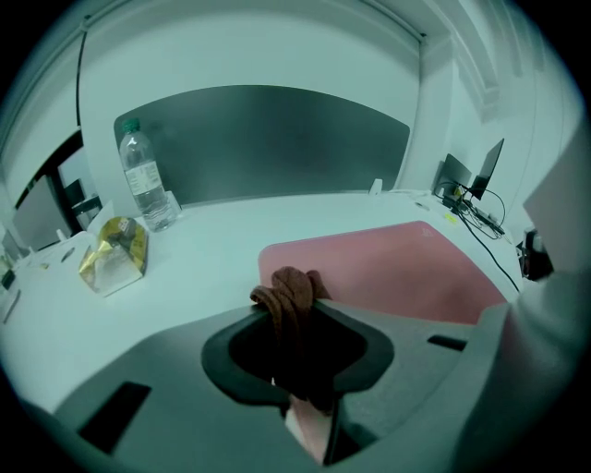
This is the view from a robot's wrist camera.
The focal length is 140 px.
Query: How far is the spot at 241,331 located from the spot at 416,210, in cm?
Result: 54.8cm.
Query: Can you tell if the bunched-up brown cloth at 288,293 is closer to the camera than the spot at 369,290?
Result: Yes.
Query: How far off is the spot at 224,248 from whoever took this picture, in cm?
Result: 20.1cm.
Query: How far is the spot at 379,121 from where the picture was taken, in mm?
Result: 280mm.
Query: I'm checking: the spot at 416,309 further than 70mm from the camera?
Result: Yes.
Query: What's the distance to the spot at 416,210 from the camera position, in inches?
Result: 14.7in.
